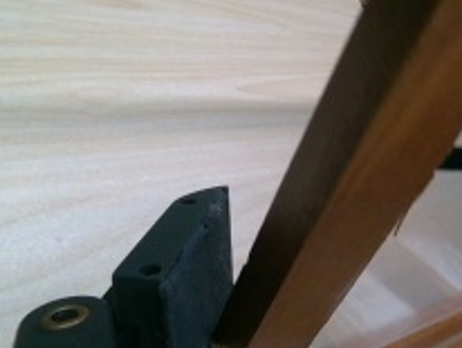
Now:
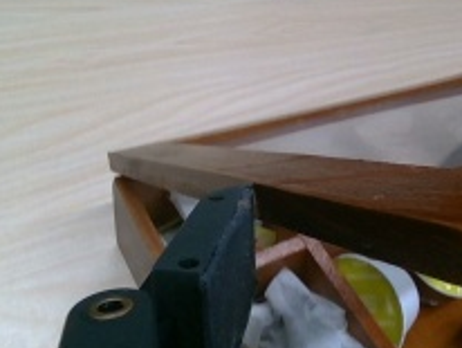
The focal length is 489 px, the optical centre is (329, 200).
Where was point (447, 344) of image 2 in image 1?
out of view
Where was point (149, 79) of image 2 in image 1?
[200, 152]
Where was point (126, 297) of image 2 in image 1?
on the gripper
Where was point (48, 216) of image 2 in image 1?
out of view
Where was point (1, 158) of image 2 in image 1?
out of view
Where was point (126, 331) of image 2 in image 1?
on the gripper
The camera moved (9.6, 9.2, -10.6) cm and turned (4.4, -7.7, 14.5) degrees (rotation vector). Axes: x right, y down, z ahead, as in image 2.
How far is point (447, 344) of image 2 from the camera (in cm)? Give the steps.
Same point in image 1: out of view, so can't triangulate
Depth by eye: about 26.3 cm
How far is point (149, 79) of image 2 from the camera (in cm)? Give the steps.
Same point in image 1: (200, 152)
Lens distortion: small
With the camera's turn undone = (200, 152) rotated by (-4.4, 7.7, -14.5) degrees = (265, 215)
Parallax in y = 215 - 79 = 136 px
Pixels from centre = 215 - 200 = 15 px
Depth = (focal length * move down - pixels from centre * move ahead) / parallax = (489 * 9.2 - 15 * (-10.6)) / 136 = (4498.8 - (-159)) / 136 = 4657.8 / 136 = 34.2 cm
